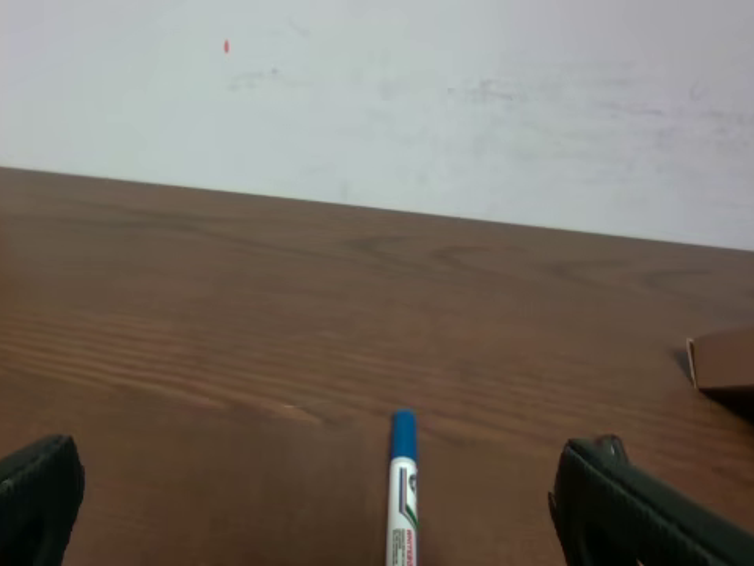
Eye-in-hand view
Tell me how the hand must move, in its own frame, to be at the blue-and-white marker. 1.7 in to the right; 5.6 in down; 4.1 in forward
